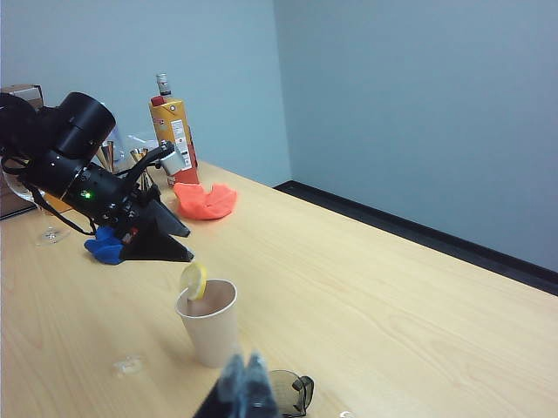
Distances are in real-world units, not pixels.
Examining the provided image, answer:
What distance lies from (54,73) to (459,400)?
195.8 centimetres

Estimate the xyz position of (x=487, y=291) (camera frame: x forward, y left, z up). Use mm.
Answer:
(589, -301, -124)

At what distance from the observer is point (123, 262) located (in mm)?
767

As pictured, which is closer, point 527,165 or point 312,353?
point 312,353

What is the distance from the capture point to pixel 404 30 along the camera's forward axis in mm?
1776

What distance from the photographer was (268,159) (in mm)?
2747

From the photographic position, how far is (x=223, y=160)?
2500 mm

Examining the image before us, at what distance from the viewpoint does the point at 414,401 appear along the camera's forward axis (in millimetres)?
440

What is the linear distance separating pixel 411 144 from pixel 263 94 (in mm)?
1019

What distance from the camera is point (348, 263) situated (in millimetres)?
687

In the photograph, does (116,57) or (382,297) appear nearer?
(382,297)

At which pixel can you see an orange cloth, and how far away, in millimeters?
(206, 199), 931 millimeters

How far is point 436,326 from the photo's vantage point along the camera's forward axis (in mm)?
536

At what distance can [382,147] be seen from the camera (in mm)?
2167

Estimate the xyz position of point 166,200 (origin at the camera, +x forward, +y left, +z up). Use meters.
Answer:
(1.022, 0.304, 0.018)

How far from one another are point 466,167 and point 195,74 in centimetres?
147.6

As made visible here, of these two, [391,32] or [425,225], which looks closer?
[391,32]

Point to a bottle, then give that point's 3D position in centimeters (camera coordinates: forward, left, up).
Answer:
(174, 130), at (100.8, 27.7, 19.7)

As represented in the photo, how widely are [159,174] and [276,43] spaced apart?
5.280 feet
